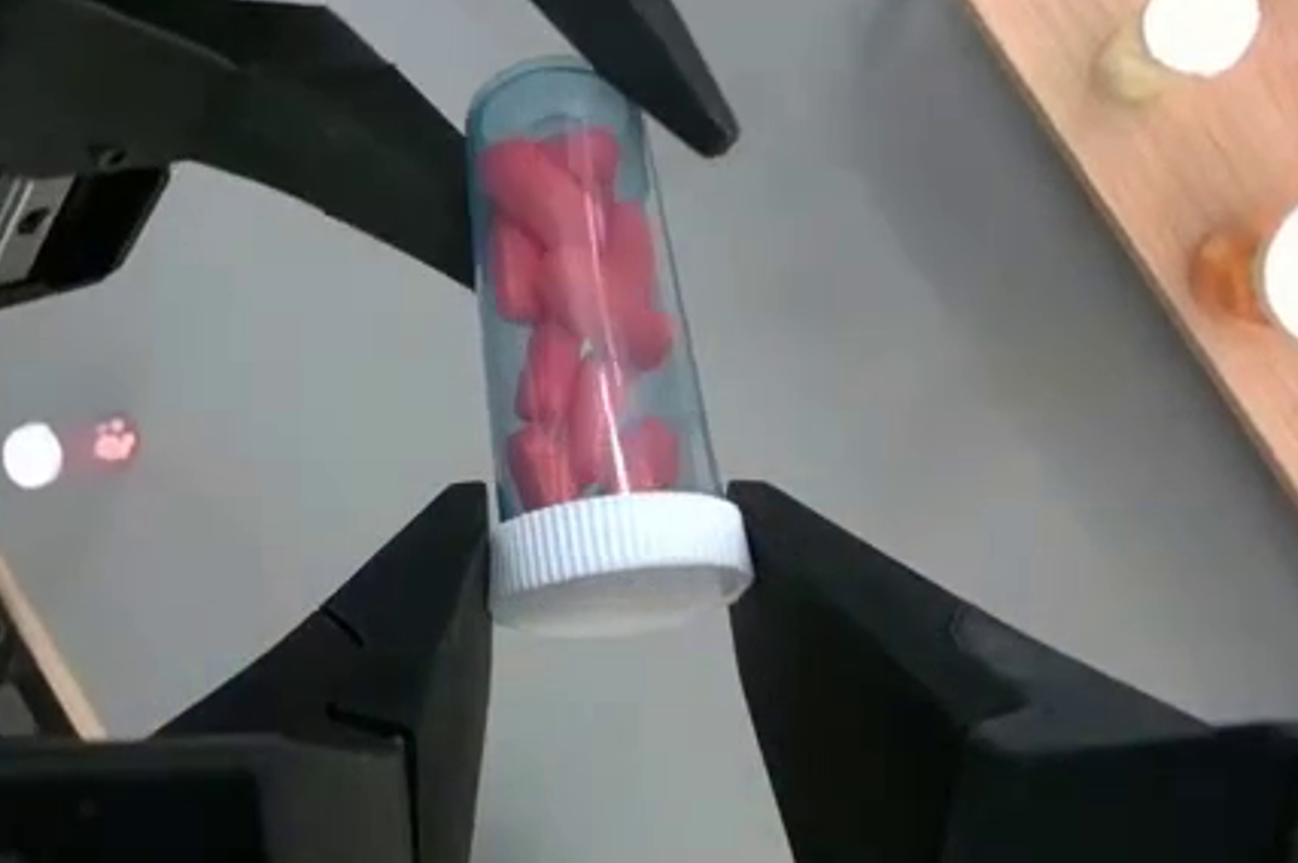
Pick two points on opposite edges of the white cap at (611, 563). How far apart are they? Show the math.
Real size ≈ 2.3 cm
Edge pixels: (493, 575), (748, 550)
Apparent size = √((748 - 493)² + (575 - 550)²) = 256 px
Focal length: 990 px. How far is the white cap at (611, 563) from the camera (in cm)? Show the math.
Distance from the camera = focal length × real size / apparent size = 990 × 2.3 / 256 = 8.9 cm
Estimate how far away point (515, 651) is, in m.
0.433
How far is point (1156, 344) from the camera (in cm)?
35.5
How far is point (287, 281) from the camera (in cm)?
45.3
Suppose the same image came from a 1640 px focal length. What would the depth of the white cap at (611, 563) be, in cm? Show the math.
Distance from the camera = focal length × real size / apparent size = 1640 × 2.3 / 256 = 14.7 cm
